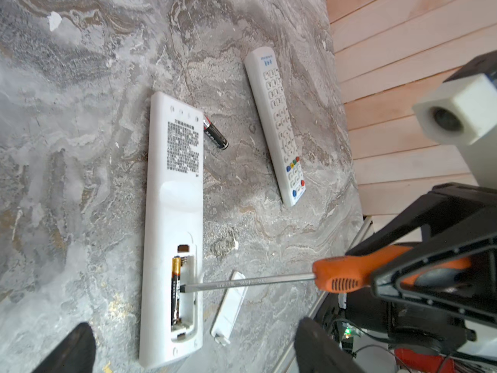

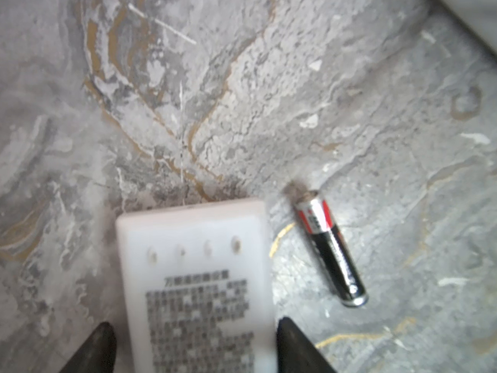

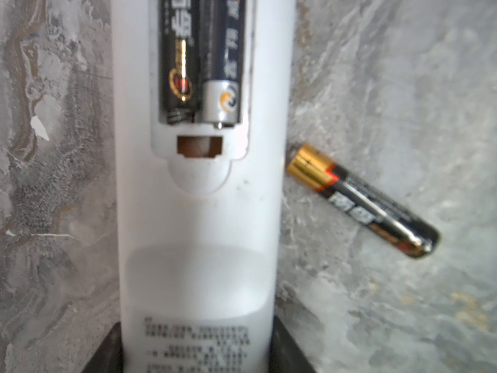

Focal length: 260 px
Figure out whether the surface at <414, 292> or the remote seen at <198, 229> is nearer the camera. the remote seen at <198, 229>
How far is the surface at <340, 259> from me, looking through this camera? 9.4 centimeters
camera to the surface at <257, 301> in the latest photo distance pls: 7.8 centimeters
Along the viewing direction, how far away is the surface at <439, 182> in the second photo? 12.1 centimeters
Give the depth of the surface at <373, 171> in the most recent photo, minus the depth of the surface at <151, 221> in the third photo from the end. -8.2 centimeters
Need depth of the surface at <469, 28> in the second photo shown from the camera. 11.8 centimeters
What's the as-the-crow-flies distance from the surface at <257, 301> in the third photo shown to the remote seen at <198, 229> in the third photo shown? 2.8 centimeters
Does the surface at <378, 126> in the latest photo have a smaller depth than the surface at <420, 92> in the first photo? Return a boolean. true
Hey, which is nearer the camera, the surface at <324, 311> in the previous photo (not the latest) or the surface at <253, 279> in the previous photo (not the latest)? the surface at <253, 279> in the previous photo (not the latest)
